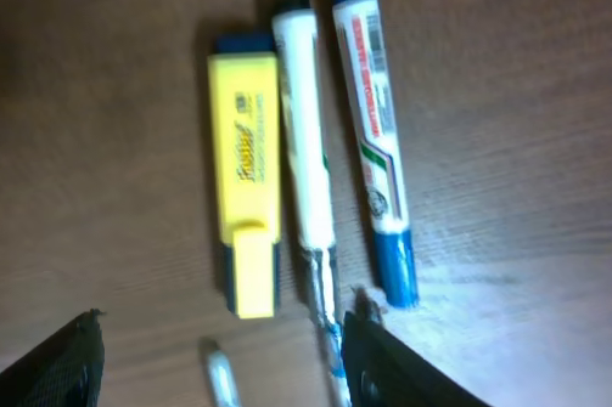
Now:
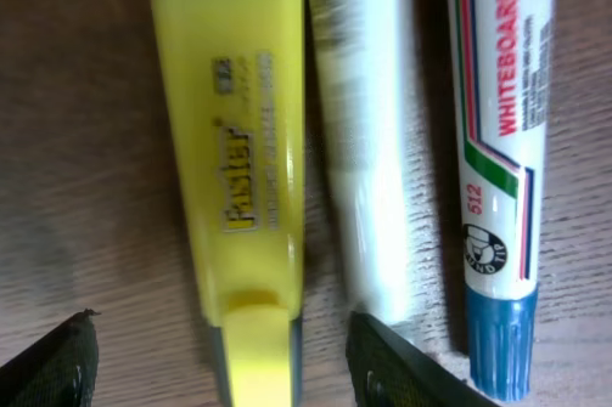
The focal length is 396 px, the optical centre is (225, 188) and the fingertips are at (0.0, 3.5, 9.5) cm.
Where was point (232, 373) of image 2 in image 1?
[237, 273]
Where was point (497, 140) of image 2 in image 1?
[373, 140]
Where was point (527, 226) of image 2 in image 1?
[395, 187]
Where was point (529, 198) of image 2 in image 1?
[393, 171]
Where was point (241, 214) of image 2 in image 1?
[247, 175]
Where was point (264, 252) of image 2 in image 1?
[257, 196]
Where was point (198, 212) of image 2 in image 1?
[224, 172]
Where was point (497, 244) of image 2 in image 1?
[382, 199]
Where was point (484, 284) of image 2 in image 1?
[381, 227]
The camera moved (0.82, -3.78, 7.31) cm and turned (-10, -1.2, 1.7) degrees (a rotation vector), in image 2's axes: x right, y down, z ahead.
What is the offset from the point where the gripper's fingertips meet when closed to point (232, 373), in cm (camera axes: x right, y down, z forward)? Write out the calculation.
Match in image 1: (237, 273)
Lens distortion: small
With the camera's turn undone = (237, 273) rotated by (10, 1.2, -1.7) degrees = (246, 202)
Parallax in y = 202 - 373 = -171 px
Pixels from centre = 202 - 188 = 14 px
Depth = (focal length * move down - pixels from centre * move ahead) / parallax = (396 * (-3.78) - 14 * 7.31) / (-171) = (-1496.88 - 102.34) / (-171) = -1599.22 / (-171) = 9.4 cm
Right of the camera = (x - centre x) * depth / focal length = (232 - 225) * 9.4 / 396 = 0.2 cm
Down from the camera = (y - centre y) * depth / focal length = (373 - 188) * 9.4 / 396 = 4.4 cm
Offset = (right, down, depth) - fingertips = (0.2, 4.4, 9.4) - (0.0, 3.5, 9.5) = (0.2, 0.9, -0.1) cm
Would the fingertips close on that exact spot? yes
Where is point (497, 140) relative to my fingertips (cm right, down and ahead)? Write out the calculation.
Match in image 1: (373, 140)
Lens distortion: small
With the camera's turn undone = (373, 140) rotated by (10, 1.2, -1.7) degrees = (386, 62)
Parallax in x = 386 - 497 = -111 px
Pixels from centre = 386 - 225 = 161 px
Depth = (focal length * move right - pixels from centre * move ahead) / parallax = (396 * 0.82 - 161 * 7.31) / (-111) = (324.72 - 1176.91) / (-111) = -852.19 / (-111) = 7.7 cm
Right of the camera = (x - centre x) * depth / focal length = (497 - 225) * 7.7 / 396 = 5.3 cm
Down from the camera = (y - centre y) * depth / focal length = (140 - 188) * 7.7 / 396 = -0.9 cm
Offset = (right, down, depth) - fingertips = (5.3, -0.9, 7.7) - (0.0, 3.5, 9.5) = (5.3, -4.4, -1.8) cm
Would the fingertips close on that exact spot? no
